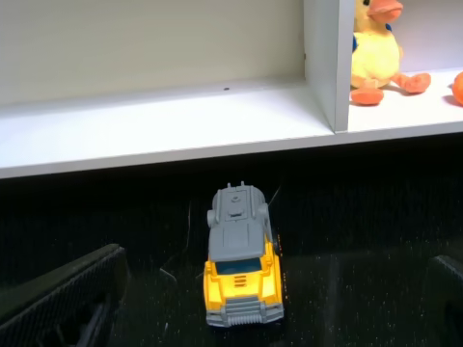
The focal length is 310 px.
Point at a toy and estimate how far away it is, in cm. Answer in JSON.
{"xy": [242, 284], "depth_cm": 21.4}
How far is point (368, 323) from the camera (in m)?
0.234
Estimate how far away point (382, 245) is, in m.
0.297
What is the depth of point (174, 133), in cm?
32.5
